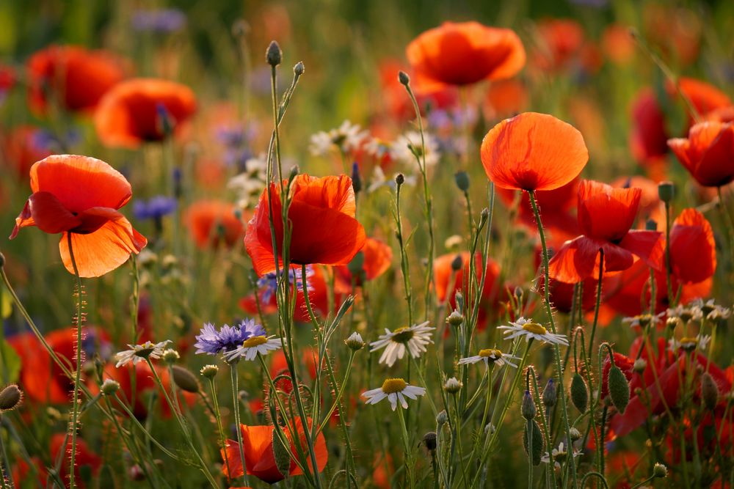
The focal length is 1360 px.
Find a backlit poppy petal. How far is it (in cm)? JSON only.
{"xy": [533, 152], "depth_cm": 66.1}
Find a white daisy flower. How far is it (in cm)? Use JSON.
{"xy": [532, 332], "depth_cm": 62.4}
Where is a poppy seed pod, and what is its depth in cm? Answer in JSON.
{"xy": [619, 388], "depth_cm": 64.2}
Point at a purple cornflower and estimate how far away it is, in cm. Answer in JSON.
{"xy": [226, 336], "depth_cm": 65.4}
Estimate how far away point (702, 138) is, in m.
0.765
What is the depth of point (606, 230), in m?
0.676
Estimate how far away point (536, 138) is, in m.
0.661
